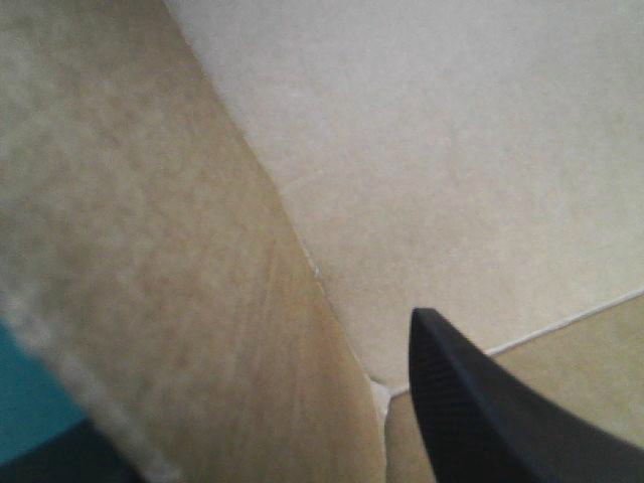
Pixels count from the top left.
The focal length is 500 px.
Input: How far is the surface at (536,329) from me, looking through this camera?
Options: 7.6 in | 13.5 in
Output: 7.6 in
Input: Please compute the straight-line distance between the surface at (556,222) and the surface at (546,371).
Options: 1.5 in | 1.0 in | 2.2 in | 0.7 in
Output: 2.2 in
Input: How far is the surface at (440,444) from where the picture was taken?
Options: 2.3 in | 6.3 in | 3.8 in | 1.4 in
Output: 3.8 in
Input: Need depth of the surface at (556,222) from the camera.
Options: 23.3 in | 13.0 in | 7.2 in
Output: 7.2 in
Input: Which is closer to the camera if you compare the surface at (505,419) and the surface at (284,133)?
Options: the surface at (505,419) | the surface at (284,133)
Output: the surface at (505,419)
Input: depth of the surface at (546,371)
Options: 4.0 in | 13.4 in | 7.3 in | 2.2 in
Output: 7.3 in
